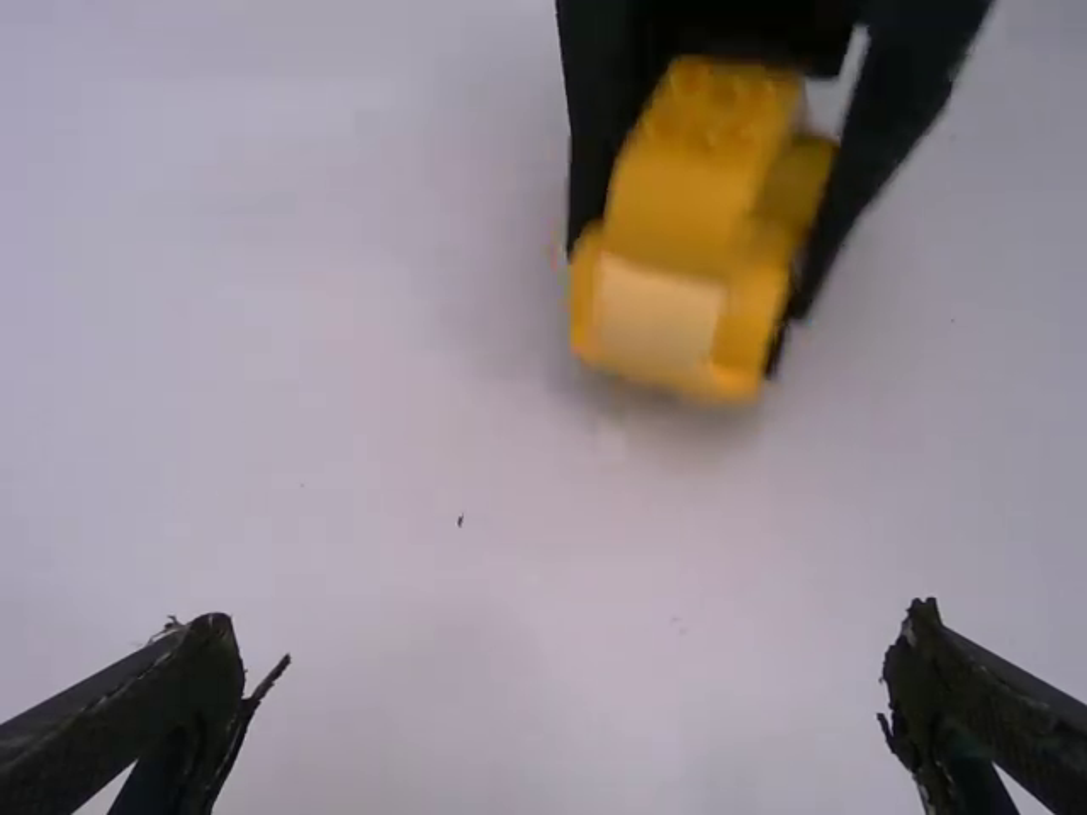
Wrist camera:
I'd like the real length of the glossy yellow block near (681,272), please.
A: 15 cm B: 8 cm C: 44 cm D: 25 cm
-> B
